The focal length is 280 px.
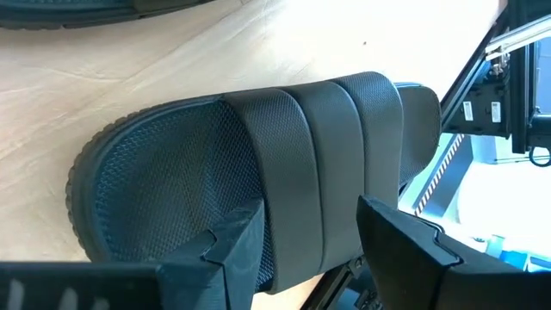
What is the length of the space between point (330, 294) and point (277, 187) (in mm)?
146

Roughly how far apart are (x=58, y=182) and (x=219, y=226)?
74mm

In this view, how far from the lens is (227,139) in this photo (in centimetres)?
12.1

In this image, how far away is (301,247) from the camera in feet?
0.461

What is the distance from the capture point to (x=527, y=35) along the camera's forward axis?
36.7 centimetres

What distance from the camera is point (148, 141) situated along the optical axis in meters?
0.108

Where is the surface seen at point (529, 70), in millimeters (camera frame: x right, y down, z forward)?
(415, -145, 456)

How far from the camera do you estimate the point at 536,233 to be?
3085 millimetres

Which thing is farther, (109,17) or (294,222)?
(294,222)

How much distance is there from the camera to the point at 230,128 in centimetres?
12.2

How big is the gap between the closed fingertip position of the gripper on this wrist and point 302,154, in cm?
2.8

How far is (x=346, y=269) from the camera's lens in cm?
23.3

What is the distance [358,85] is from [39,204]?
0.150 meters

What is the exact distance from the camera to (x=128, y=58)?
114 millimetres

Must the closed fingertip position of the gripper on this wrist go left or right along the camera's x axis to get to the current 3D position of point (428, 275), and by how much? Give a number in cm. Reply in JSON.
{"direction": "right", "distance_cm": 1.9}

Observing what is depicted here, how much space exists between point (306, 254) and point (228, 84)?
9.7 centimetres

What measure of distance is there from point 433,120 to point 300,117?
0.468 ft

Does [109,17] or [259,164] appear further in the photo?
[259,164]

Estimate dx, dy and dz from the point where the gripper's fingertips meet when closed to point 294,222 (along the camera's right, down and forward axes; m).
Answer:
(-0.002, 0.012, 0.024)

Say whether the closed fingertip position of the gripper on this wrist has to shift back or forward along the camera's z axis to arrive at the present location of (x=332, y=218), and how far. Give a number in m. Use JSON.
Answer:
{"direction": "forward", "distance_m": 0.034}

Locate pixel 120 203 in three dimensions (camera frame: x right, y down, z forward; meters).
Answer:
(-0.059, 0.017, 0.103)

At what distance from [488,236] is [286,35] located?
4.216m

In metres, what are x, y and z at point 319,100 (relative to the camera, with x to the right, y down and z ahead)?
(0.020, -0.028, 0.134)

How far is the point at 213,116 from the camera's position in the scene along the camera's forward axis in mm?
120
